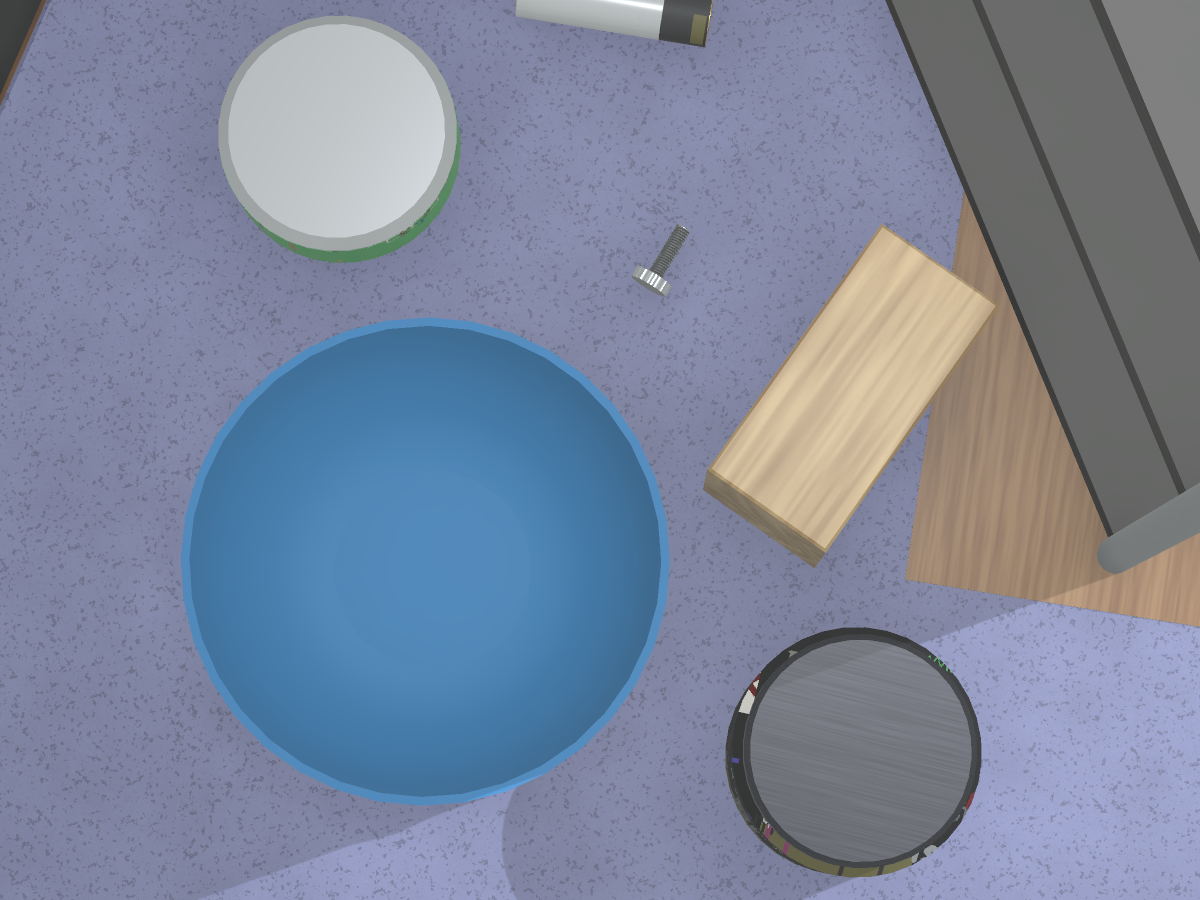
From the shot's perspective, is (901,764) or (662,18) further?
(662,18)

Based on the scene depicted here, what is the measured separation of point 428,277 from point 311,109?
76mm

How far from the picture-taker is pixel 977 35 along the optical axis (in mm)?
1260

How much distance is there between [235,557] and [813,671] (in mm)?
219

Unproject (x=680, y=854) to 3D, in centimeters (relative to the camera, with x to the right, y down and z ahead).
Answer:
(2.9, 14.4, 124.3)

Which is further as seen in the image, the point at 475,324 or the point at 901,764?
the point at 475,324

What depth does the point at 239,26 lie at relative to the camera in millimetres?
1277

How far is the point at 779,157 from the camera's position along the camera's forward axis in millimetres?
1270

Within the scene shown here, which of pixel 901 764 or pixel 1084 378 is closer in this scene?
pixel 901 764

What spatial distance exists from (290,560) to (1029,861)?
284 millimetres

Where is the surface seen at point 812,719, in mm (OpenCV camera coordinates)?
(69, 88, 1141)

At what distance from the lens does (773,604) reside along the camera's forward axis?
1253mm

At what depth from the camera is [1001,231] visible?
1.252m

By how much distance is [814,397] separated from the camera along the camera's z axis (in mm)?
1186

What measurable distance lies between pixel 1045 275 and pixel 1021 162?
0.137ft

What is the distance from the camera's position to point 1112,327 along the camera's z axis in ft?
3.586

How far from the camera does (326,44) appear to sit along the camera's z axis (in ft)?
4.069

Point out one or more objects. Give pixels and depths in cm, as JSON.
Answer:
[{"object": "bowl", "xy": [425, 561], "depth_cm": 125.1}, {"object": "block", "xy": [848, 395], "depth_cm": 118.6}]
